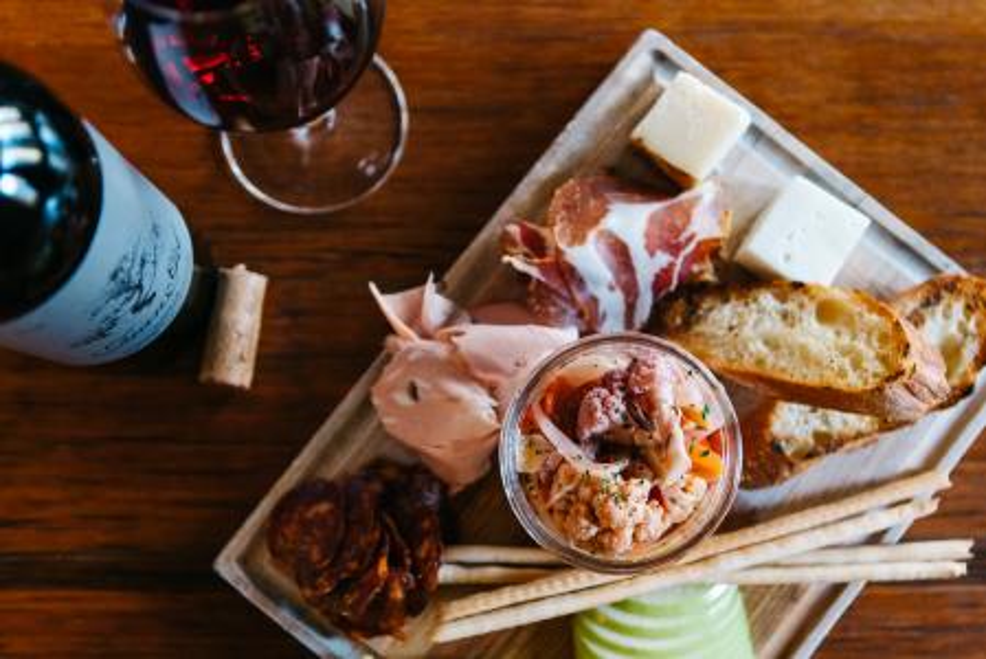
Prompt: What's the camera depth reading for the glass jar? Use m. Roughly is fine. Return JSON.
Response: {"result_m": 0.58}

Prompt: I'd like the distance from the camera to the white cheese slice seen at x=802, y=236. Use m. Roughly is fine. Return JSON.
Response: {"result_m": 0.65}

Prompt: distance the cork seen at x=233, y=328 and the glass jar seen at x=675, y=532
Use m. Roughly is fine. Return JSON.
Response: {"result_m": 0.19}

Prompt: How far is it from the white cheese slice seen at x=802, y=236 over to the toasted bread slice seen at x=811, y=345? Use m. Roughly is fine. Return JSON.
Response: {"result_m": 0.04}

Prompt: Depth estimate for the toasted bread slice seen at x=811, y=345, please. Use m. Roughly is fine. Return JSON.
Response: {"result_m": 0.64}

